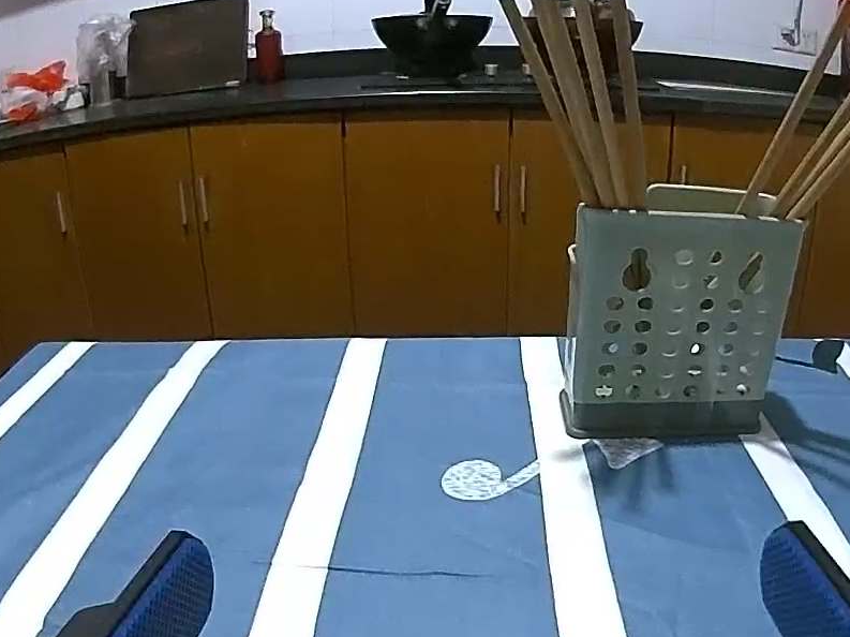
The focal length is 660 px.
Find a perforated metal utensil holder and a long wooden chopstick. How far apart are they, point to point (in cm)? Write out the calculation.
Perforated metal utensil holder: pixel (677, 297), depth ≈ 35.9 cm
Long wooden chopstick: pixel (599, 99), depth ≈ 28.6 cm
Difference across the image ≈ 10.2 cm
Depth difference = 35.9 − 28.6 = 7.3 cm
Straight-line distance = √(difference across the image² + depth difference²) = √(10.2² + 7.3²) = 12.5 cm
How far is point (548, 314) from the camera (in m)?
1.630
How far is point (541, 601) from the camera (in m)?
0.276
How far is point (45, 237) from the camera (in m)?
1.470
